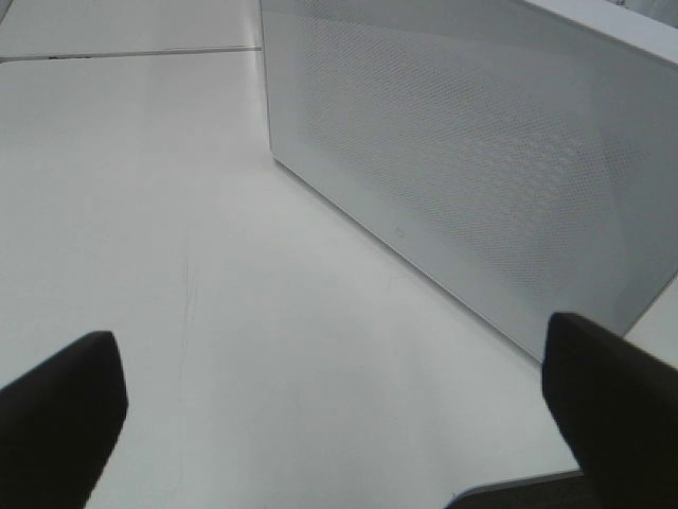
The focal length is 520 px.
<question>In terms of depth, which comes first from the camera: the point at (547, 55) or the point at (155, 192)?</question>
<answer>The point at (547, 55).</answer>
<question>Could you tell me how far apart the point at (111, 304) and the point at (547, 55) really are?</question>
<answer>I get 37.3 centimetres.</answer>
<question>Can you see whether the point at (20, 113) or the point at (332, 101) is farther from the camera?</question>
<answer>It would be the point at (20, 113).</answer>
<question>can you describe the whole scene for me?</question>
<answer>a smooth whitish surface fills most of the view, with a big grey panel covered in a fine dotted texture across the upper right. two dark gripper fingers poke in from the lower left and lower right. there's also a dark area with a curved edge along the bottom right.</answer>
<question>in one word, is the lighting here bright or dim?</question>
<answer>bright</answer>
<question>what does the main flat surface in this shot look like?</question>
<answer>smooth, plain and whitish</answer>
<question>Less than 20 centimetres from the camera: is that where the point at (478, 160) is? Write 1 for yes and 0 for no.</question>
<answer>0</answer>
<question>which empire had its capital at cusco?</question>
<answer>the inca empire</answer>
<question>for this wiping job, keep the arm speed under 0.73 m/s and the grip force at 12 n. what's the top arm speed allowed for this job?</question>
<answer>the arm speed has to stay under 0.73 m/s.</answer>
